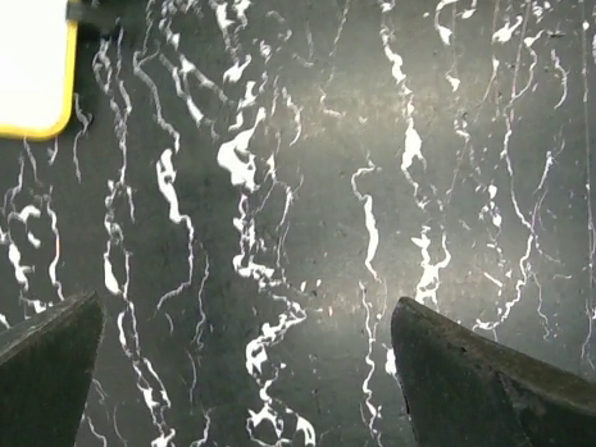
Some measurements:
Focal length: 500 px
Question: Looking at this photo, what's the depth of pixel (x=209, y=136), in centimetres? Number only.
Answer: 36.0

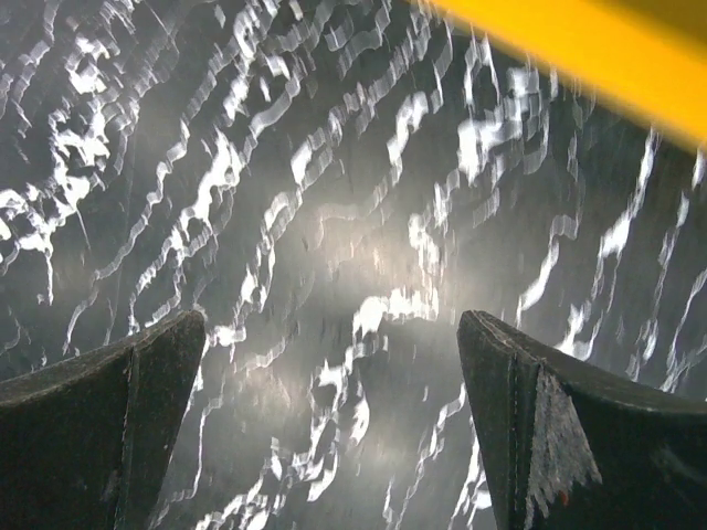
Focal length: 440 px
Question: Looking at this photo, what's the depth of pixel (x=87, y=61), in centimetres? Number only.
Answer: 33.6

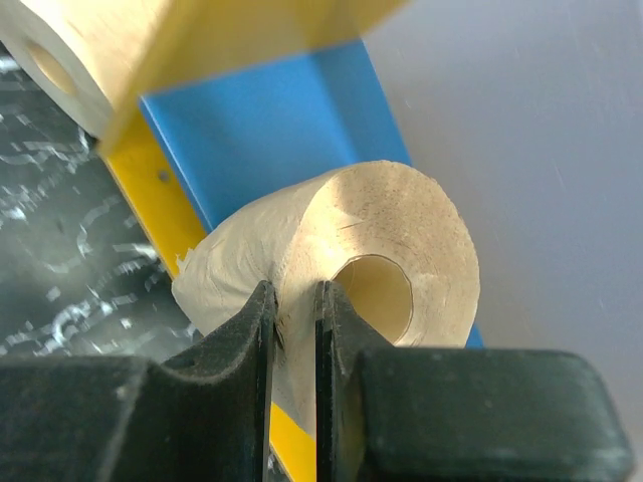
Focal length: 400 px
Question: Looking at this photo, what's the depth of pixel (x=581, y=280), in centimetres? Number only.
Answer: 35.7

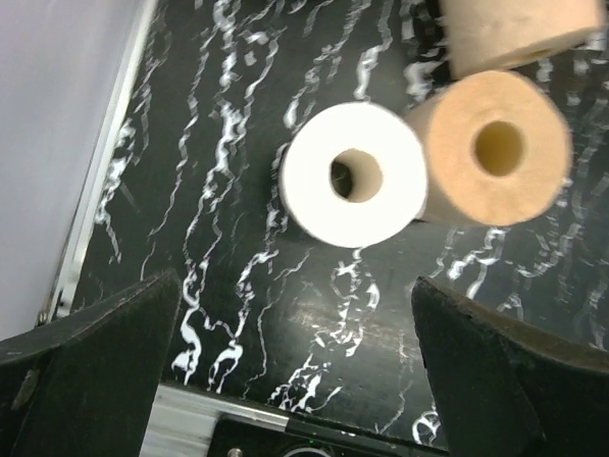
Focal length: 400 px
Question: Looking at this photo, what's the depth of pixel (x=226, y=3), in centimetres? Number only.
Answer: 37.1

